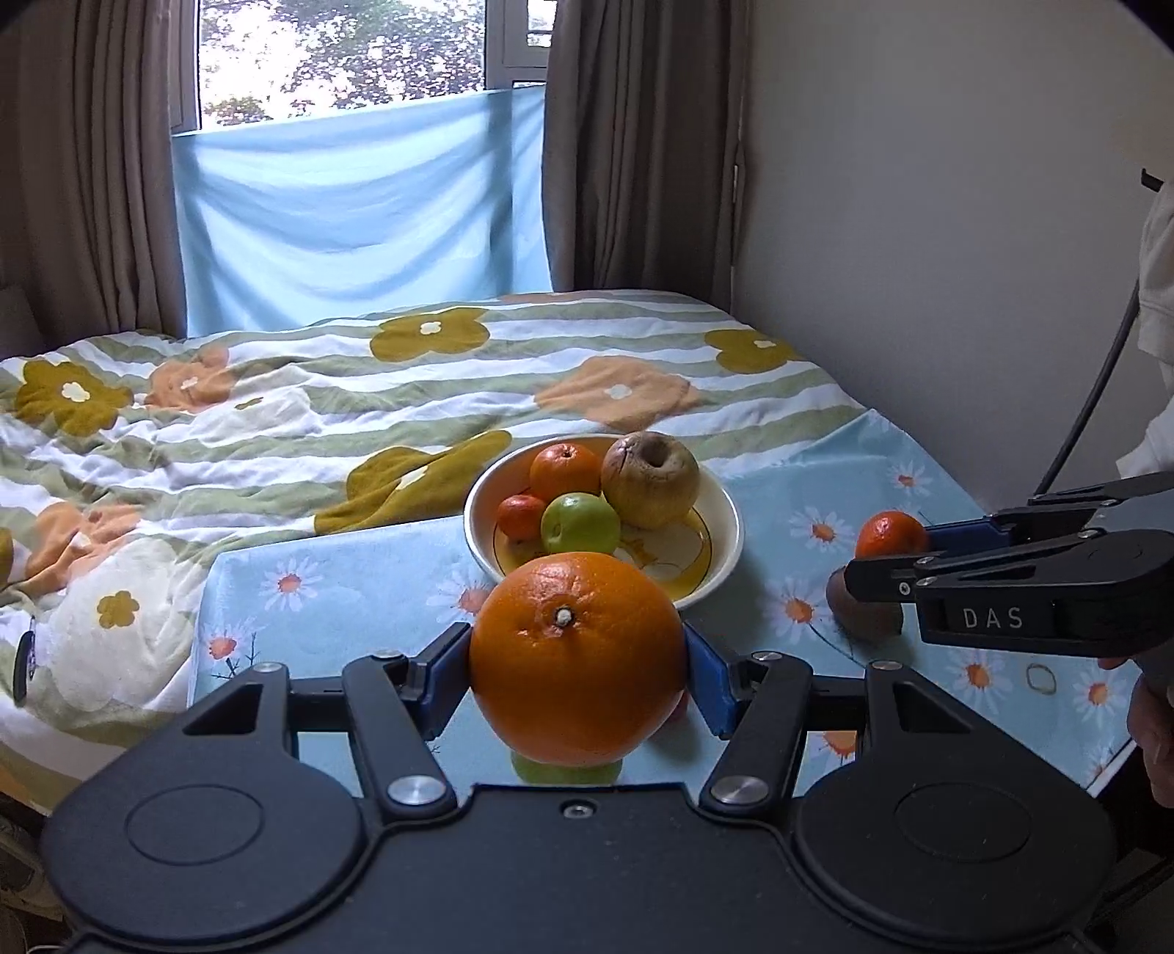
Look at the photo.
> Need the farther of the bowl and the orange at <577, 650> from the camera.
The bowl
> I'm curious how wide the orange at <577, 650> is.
About 0.053 m
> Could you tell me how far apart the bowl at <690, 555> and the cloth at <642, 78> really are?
About 1.423 m
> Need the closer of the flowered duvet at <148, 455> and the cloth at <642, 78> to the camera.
The flowered duvet
